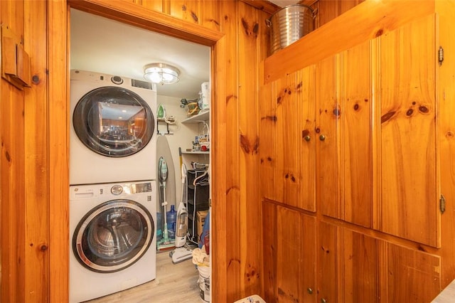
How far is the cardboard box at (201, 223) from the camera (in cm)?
273.8
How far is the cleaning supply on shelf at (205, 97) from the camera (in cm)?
236.0
